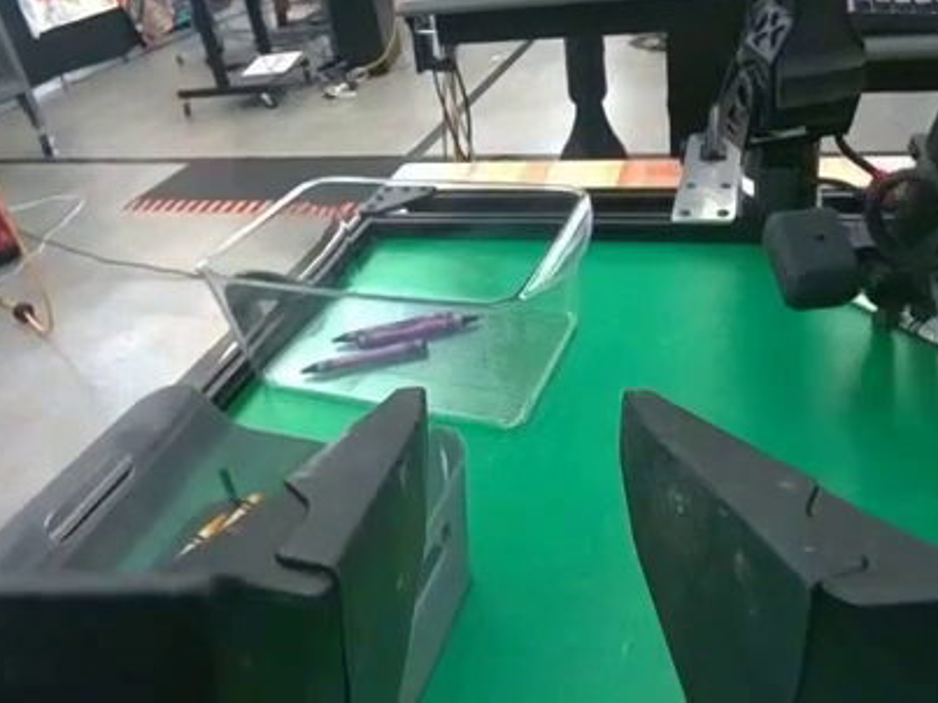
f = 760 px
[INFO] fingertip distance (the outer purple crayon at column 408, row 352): 16.4 in
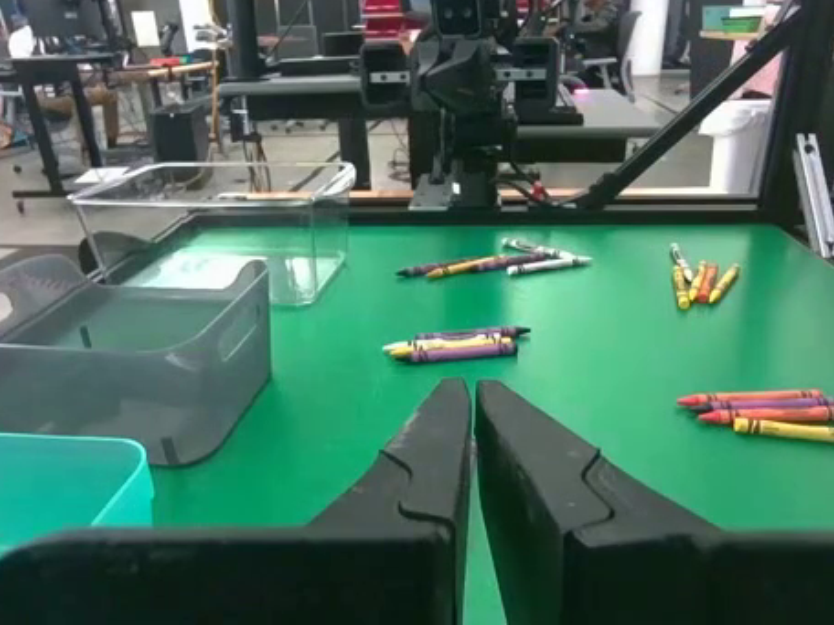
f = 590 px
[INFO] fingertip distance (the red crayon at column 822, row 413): 13.6 in
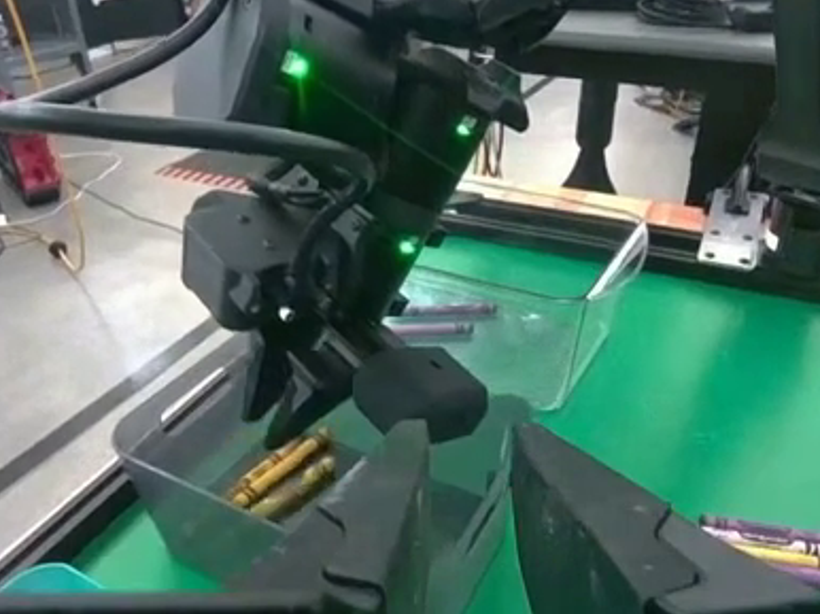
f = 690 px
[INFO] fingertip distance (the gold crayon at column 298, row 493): 13.2 in
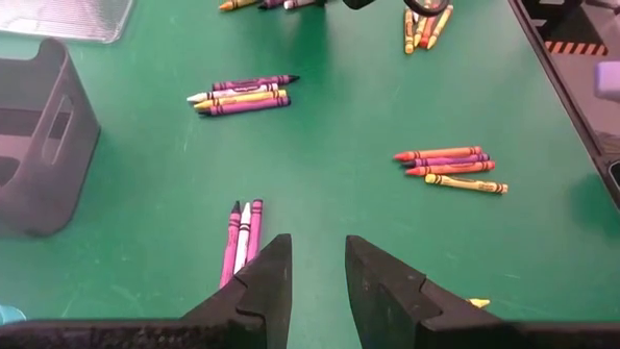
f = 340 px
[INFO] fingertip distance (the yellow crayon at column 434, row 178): 9.6 in
